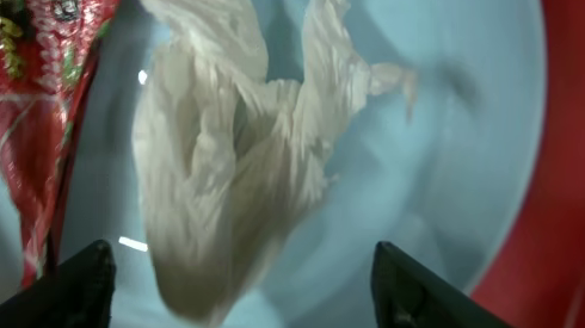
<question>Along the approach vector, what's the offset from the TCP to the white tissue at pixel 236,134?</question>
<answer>21 millimetres</answer>
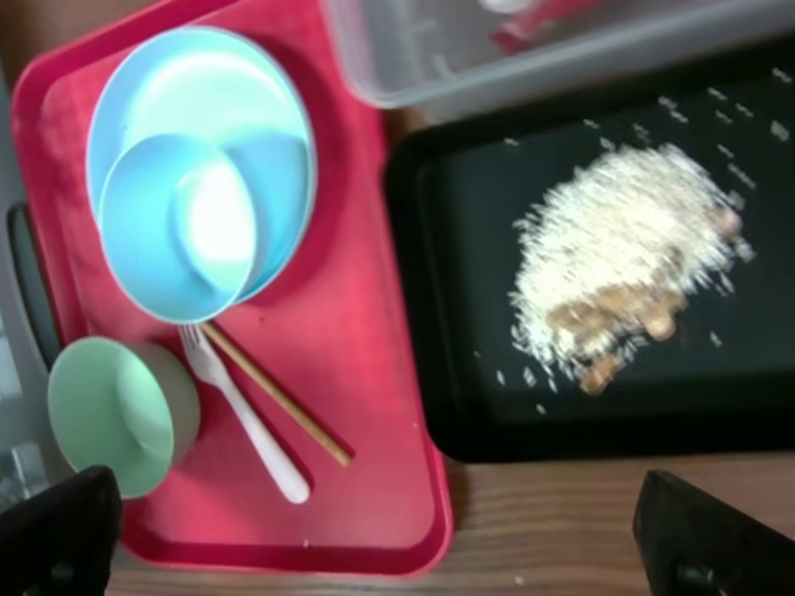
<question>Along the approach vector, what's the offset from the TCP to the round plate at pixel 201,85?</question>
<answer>315 millimetres</answer>
